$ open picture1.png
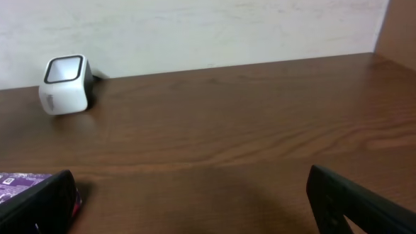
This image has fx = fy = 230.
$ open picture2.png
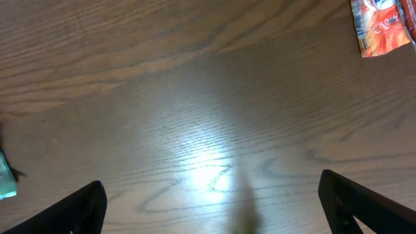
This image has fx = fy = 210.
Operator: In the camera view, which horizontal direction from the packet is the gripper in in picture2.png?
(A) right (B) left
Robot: B
